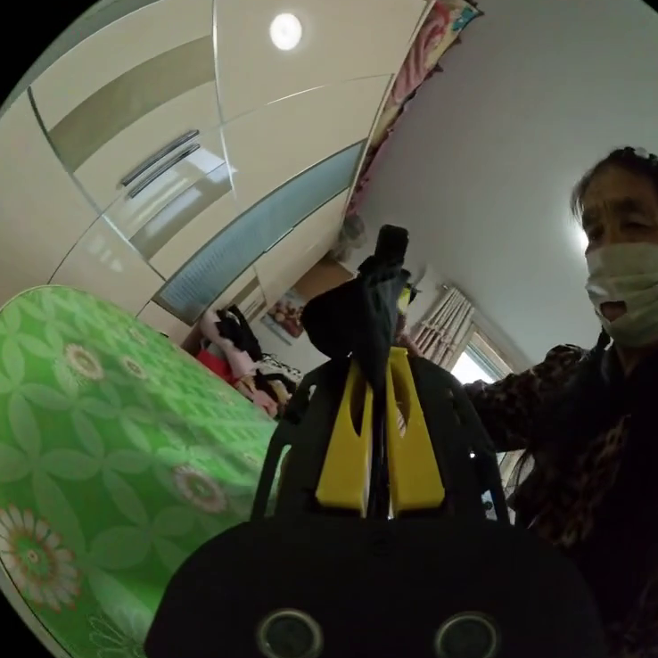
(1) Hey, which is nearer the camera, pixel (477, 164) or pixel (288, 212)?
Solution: Pixel (288, 212)
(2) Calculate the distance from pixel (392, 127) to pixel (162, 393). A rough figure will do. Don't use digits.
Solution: Seven feet
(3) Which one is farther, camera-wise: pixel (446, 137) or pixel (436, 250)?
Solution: Pixel (436, 250)
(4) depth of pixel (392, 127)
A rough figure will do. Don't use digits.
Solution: Five feet
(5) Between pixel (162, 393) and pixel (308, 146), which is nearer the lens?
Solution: Pixel (162, 393)
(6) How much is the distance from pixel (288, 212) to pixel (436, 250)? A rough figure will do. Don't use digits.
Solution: Six feet
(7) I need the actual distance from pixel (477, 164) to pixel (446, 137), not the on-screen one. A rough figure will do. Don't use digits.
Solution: One foot
